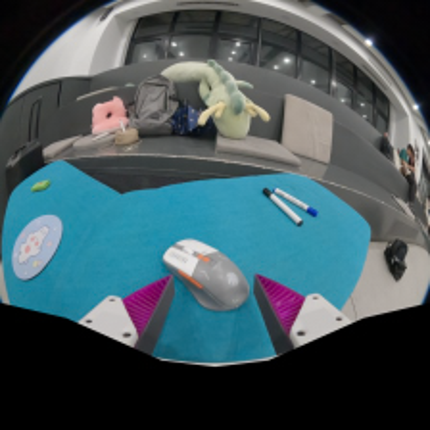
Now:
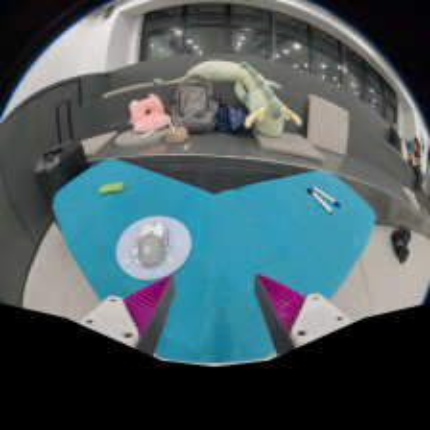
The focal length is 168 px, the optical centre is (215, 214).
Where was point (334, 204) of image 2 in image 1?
[308, 212]
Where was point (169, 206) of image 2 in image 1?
[66, 205]
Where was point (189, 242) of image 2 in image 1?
[54, 248]
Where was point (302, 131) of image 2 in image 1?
[277, 136]
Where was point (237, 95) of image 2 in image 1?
[200, 94]
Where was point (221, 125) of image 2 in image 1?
[179, 128]
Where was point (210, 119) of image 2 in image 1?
[165, 121]
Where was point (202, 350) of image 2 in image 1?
out of view
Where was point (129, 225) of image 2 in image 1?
[29, 222]
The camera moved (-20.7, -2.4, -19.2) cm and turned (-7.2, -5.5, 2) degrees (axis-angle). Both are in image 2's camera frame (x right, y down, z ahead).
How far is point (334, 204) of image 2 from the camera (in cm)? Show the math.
Match in image 1: (308, 212)
Lens distortion: too large to triangulate
Depth by eye ≈ 56.6 cm
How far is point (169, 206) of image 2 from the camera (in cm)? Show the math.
Match in image 1: (66, 205)
Lens distortion: too large to triangulate
Depth by eye ≈ 51.5 cm
